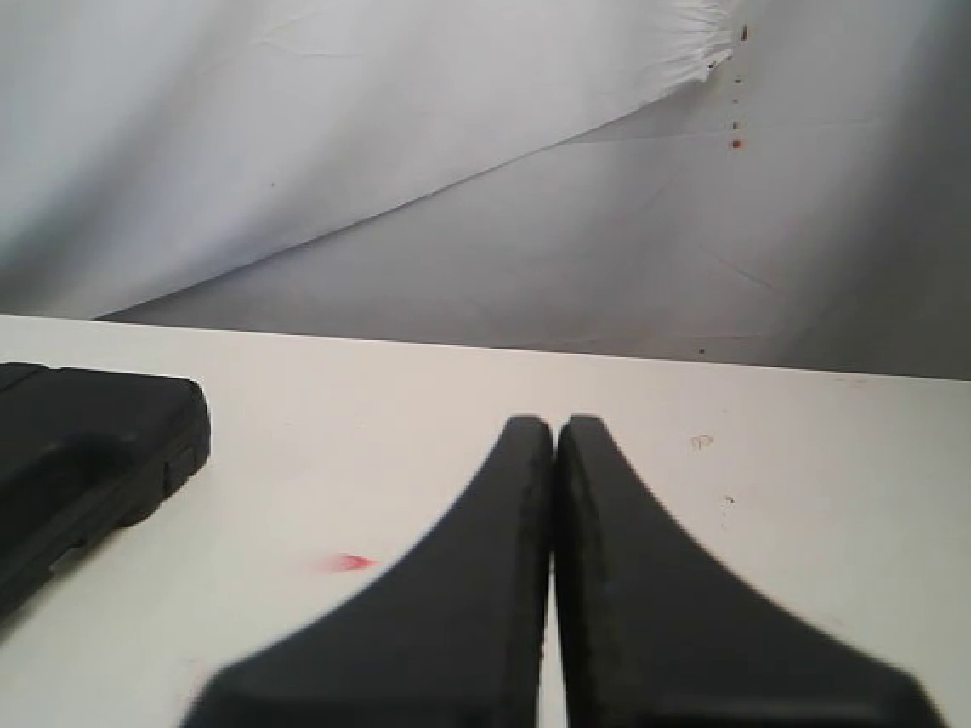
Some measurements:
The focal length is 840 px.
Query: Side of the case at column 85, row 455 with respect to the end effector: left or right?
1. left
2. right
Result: 1. left
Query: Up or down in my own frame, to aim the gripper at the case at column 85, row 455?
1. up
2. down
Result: 2. down
